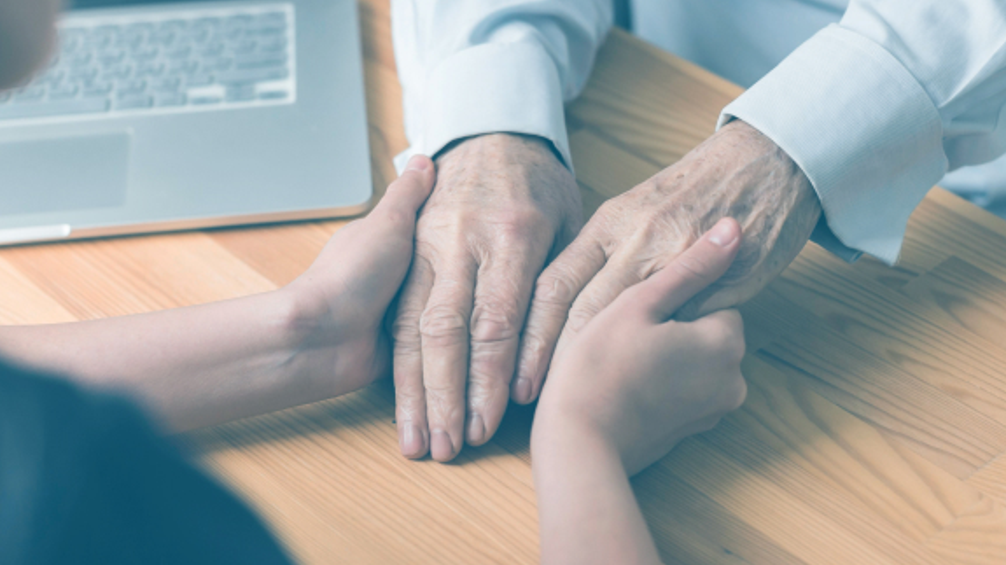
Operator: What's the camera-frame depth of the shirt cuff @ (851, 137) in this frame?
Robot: 518 millimeters
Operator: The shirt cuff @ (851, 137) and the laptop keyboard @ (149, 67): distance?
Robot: 389 millimeters
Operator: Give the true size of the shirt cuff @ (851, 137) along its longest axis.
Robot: 108 millimeters
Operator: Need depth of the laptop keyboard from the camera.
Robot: 633 millimeters
